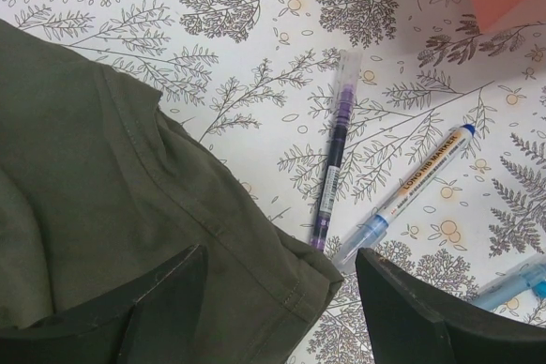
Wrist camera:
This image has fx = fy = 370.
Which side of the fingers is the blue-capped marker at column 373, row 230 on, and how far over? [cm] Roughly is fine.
right 6

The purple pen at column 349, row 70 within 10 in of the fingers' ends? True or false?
true

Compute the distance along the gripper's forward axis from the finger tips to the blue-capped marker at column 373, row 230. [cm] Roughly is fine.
6

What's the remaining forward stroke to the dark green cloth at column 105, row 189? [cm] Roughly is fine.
6

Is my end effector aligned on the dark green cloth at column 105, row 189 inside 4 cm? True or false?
false

